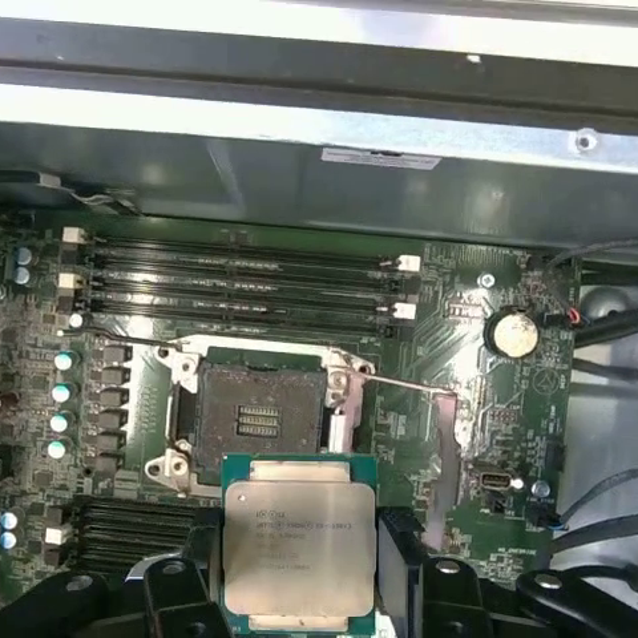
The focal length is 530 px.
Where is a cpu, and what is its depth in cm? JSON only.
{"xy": [298, 549], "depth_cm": 14.9}
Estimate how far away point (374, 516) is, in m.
0.150
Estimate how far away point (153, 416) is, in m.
0.250
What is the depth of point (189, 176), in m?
0.181
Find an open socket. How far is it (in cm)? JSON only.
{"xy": [257, 420], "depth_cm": 24.6}
